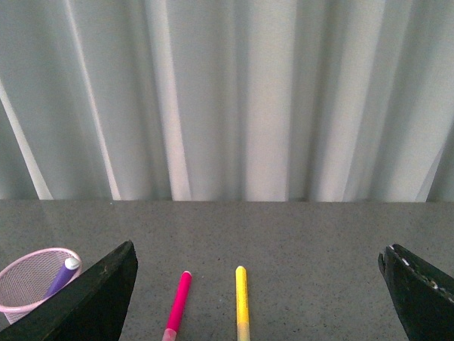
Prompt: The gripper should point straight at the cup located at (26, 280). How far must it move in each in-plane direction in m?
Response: left by 0.257 and down by 0.213

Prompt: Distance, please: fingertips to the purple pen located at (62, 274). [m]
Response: 0.318

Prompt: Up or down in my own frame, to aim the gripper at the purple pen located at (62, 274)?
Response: down

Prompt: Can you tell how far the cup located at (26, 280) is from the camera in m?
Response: 0.363

